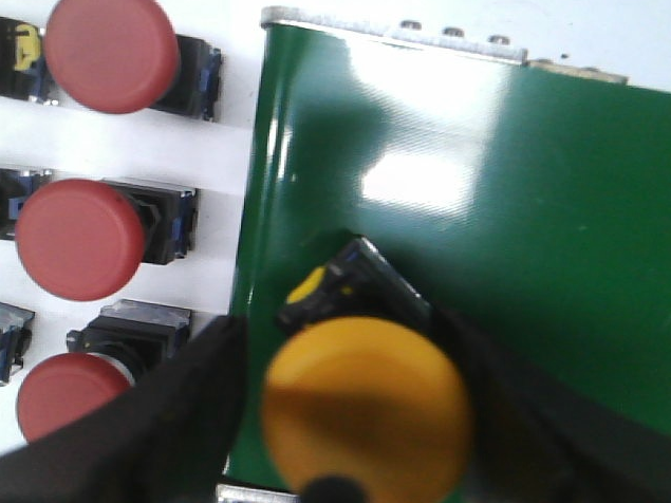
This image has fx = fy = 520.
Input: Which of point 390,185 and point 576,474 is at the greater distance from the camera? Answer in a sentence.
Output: Comparing point 576,474 and point 390,185, the more distant object is point 390,185.
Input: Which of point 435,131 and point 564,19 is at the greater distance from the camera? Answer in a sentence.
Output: Comparing point 564,19 and point 435,131, the more distant object is point 564,19.
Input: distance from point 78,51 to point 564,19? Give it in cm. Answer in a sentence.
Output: As the crow flies, point 78,51 to point 564,19 is 19 centimeters.
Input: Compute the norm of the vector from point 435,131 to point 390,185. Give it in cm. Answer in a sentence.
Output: Point 435,131 and point 390,185 are 2 centimeters apart.
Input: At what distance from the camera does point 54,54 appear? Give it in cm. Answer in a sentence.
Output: Looking through the camera, point 54,54 is about 15 centimeters away.
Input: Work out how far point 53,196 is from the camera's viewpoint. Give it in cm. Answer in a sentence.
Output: In camera coordinates, point 53,196 has a depth of 16 centimeters.
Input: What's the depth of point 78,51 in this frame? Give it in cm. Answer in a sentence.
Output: The image puts point 78,51 at a depth of 15 centimeters.
